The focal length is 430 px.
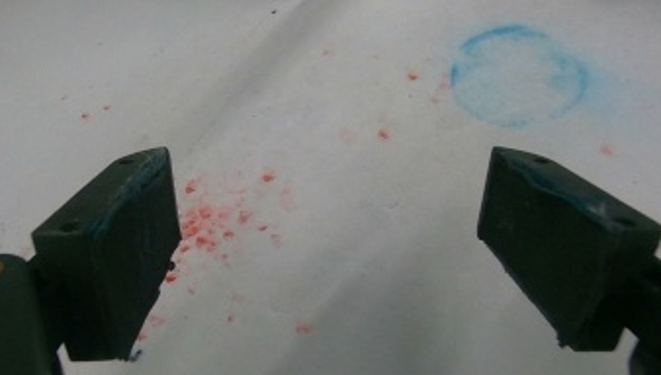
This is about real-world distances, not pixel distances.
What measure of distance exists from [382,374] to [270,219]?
0.064 metres

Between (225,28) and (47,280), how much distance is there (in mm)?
173

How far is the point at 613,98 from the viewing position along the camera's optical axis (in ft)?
0.486

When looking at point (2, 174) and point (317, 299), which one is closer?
point (317, 299)

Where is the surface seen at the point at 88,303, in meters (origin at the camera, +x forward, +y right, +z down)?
(0.072, -0.043, 0.021)

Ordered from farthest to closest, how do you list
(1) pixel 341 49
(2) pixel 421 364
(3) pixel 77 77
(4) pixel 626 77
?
1. (3) pixel 77 77
2. (1) pixel 341 49
3. (4) pixel 626 77
4. (2) pixel 421 364

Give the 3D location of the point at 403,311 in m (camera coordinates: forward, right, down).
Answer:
(0.127, 0.022, 0.037)

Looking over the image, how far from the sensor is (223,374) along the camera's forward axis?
0.128 m

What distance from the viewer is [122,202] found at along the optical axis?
7.9 cm

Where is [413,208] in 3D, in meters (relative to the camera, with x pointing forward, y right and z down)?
(0.143, 0.027, 0.007)

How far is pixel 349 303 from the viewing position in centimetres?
13.1

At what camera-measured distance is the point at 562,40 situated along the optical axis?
0.165 metres

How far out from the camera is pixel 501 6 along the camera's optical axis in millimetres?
180

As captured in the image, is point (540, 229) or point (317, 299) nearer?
point (540, 229)

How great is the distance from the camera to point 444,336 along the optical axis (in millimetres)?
121

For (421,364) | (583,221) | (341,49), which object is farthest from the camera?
(341,49)

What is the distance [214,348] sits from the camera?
0.434ft

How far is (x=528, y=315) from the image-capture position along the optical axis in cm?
11.9

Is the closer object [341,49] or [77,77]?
[341,49]

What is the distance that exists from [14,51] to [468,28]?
25.9 cm

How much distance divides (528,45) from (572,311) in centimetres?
12.2

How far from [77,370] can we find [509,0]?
0.711 ft

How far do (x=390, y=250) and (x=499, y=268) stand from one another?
0.107ft
